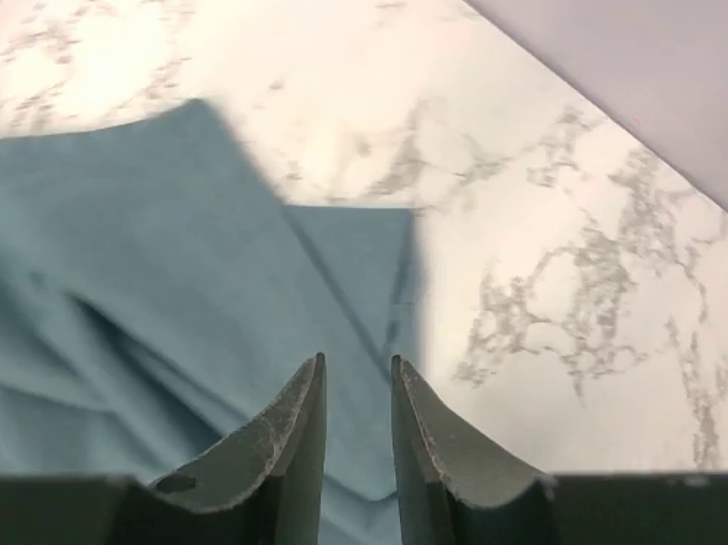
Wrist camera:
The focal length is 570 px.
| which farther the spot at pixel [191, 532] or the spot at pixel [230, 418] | the spot at pixel [230, 418] |
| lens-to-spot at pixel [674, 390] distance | 24.3 centimeters |
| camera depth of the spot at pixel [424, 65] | 26.9 centimeters |
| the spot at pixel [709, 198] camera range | 25.9 centimeters |
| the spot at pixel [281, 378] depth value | 24.0 centimeters |
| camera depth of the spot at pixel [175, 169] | 25.7 centimeters |
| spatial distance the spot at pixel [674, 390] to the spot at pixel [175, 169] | 23.9 centimeters |
